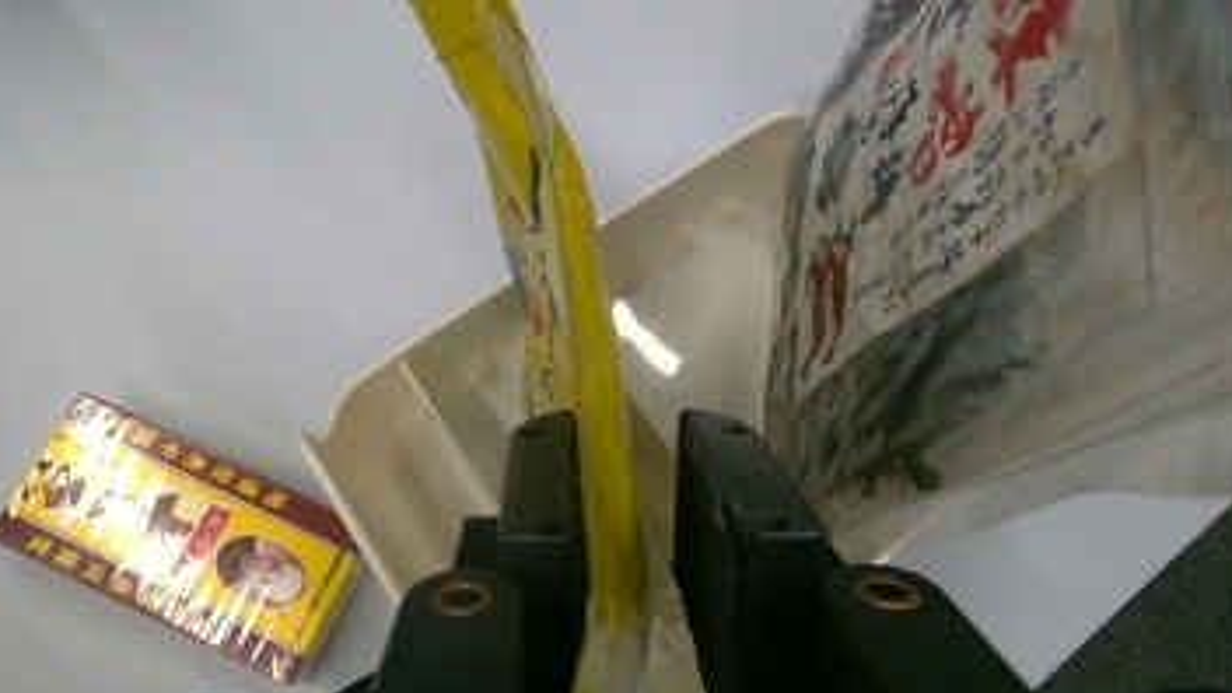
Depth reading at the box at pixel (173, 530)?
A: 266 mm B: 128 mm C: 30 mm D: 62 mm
A: 266 mm
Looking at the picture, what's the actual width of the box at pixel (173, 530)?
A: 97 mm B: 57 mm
B: 57 mm
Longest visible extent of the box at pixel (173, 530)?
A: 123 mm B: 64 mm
A: 123 mm
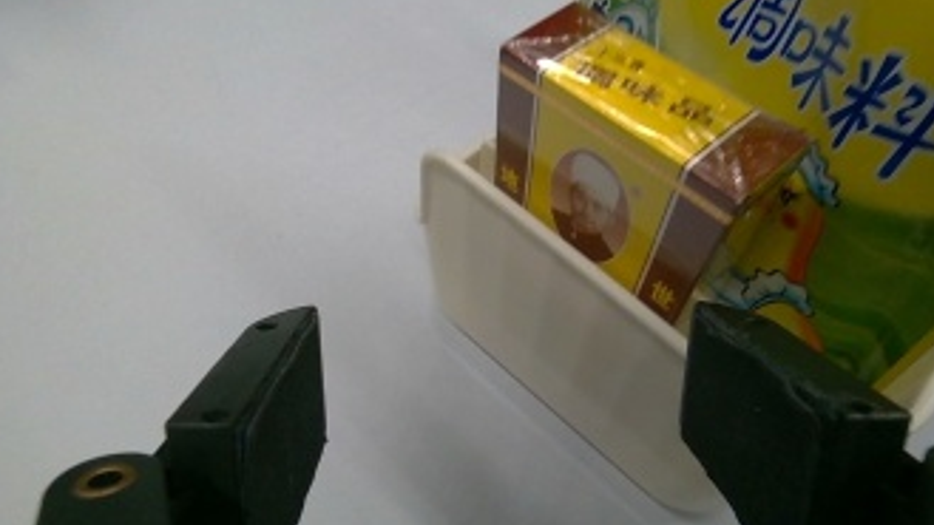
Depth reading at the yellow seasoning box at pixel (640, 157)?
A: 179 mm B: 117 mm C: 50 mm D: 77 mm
B: 117 mm
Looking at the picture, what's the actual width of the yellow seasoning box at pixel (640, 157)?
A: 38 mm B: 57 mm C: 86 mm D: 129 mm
B: 57 mm
